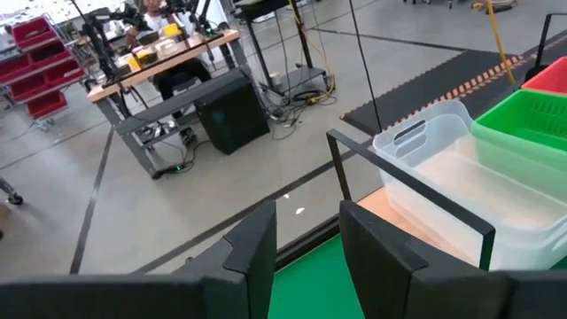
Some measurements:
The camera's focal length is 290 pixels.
Question: How far do I shift left or right to line up with the green basket near (523, 128)?
Answer: Roughly 329 mm to the right for the green basket near (523, 128).

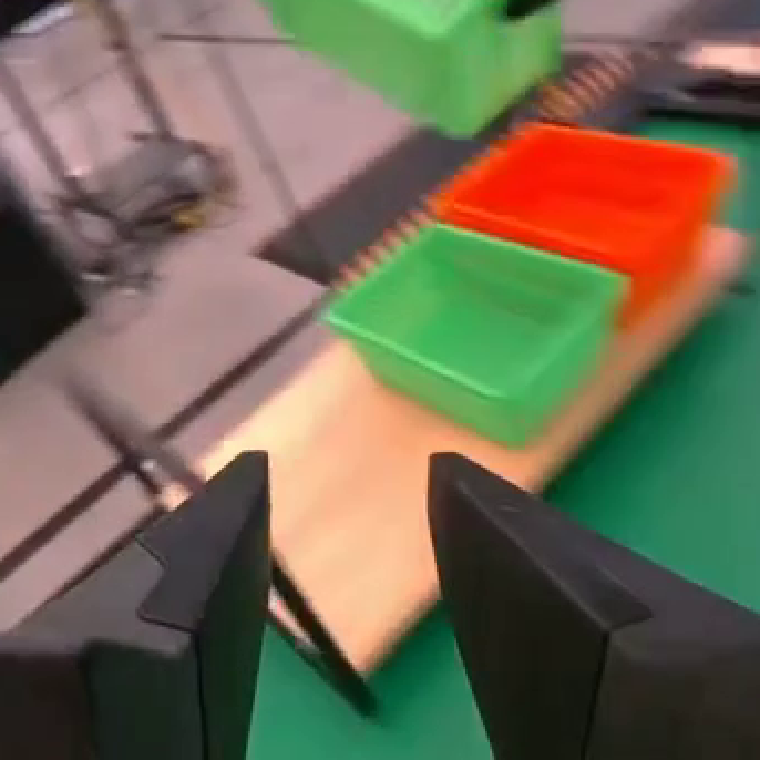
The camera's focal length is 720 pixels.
Question: How far do I shift left or right to line up with the green basket near (477, 320)?
Answer: Roughly 129 mm to the right for the green basket near (477, 320).

